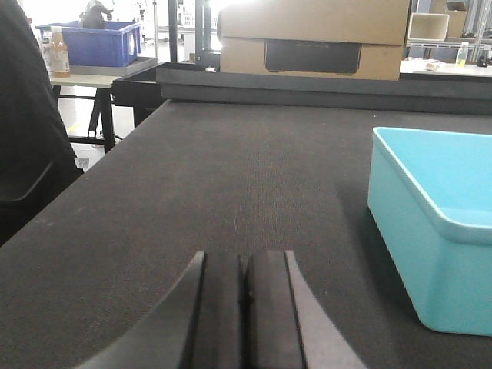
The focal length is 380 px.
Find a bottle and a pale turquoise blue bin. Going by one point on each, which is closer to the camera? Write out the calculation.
Bottle: at (60, 63), depth ≈ 150.8 cm
Pale turquoise blue bin: at (429, 203), depth ≈ 28.0 cm
Depths: 28.0 < 150.8
Closer: pale turquoise blue bin
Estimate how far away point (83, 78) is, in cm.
151.4
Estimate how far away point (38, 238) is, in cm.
40.9
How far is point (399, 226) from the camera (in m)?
0.36
